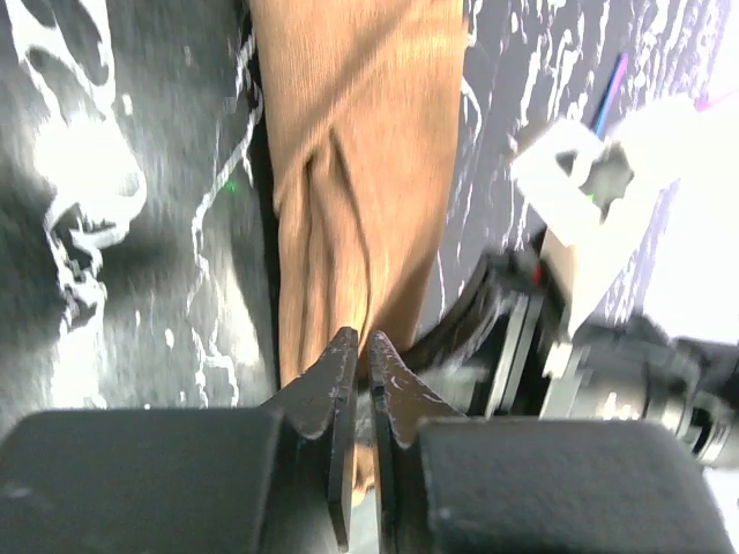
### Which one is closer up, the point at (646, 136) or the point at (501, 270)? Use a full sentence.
Between the point at (646, 136) and the point at (501, 270), the lens is nearest to the point at (646, 136).

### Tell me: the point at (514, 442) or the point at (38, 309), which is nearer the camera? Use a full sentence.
Of the point at (514, 442) and the point at (38, 309), the camera is closer to the point at (514, 442).

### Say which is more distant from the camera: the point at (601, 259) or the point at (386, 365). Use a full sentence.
Of the point at (601, 259) and the point at (386, 365), the one sitting further away is the point at (601, 259).

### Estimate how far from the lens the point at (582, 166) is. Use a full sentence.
From where the picture was taken, the point at (582, 166) is about 0.143 m away.

